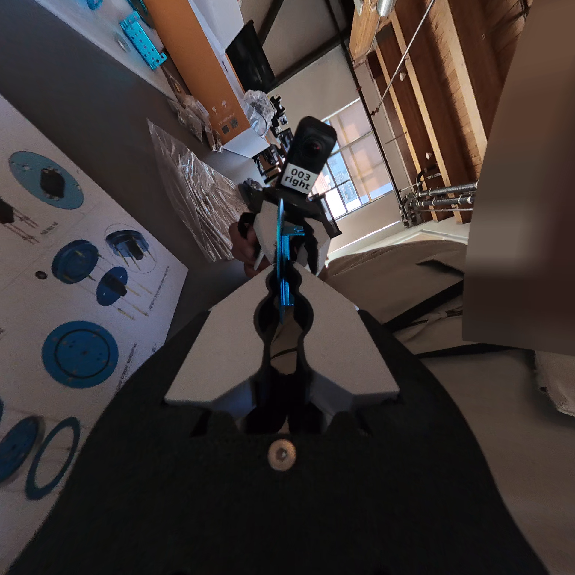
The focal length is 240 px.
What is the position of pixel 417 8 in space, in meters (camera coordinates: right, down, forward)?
(1.965, -4.208, 3.643)

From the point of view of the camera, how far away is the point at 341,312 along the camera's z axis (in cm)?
9.4

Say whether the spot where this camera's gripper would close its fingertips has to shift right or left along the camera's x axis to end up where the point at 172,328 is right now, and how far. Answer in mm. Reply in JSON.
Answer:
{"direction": "left", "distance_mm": 100}

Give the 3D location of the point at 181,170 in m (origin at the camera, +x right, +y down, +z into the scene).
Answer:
(-0.143, -0.158, 0.325)

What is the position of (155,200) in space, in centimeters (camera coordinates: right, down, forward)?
(-14.4, -9.5, 26.3)

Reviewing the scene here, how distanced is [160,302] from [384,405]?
0.657 feet

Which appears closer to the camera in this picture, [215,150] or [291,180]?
[291,180]

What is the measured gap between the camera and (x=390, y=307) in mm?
321

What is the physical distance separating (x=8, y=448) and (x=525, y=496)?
1.029 feet

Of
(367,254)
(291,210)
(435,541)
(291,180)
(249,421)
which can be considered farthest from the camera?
(367,254)

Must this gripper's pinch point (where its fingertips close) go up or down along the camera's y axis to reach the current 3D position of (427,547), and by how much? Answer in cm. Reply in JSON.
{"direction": "down", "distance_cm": 5.6}

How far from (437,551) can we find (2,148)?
25.5cm

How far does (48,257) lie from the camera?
14.4 centimetres

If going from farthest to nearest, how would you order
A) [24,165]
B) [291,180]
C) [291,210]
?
[291,180]
[291,210]
[24,165]

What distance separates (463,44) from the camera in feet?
9.34

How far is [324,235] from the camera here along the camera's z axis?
0.792 ft

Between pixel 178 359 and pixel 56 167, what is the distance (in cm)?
19.5

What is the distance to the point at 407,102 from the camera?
4.74m

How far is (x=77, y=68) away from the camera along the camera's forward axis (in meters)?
0.23

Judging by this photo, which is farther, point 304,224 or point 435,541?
point 304,224

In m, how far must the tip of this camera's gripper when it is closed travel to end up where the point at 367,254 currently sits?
0.34

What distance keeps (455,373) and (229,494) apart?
27.1 cm

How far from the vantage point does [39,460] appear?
0.11 meters

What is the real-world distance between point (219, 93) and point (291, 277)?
1.955 feet

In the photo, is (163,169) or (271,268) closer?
(271,268)

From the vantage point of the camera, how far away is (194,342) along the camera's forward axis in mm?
81

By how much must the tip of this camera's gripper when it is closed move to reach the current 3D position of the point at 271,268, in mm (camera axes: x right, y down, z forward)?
(-8, 5, -28)
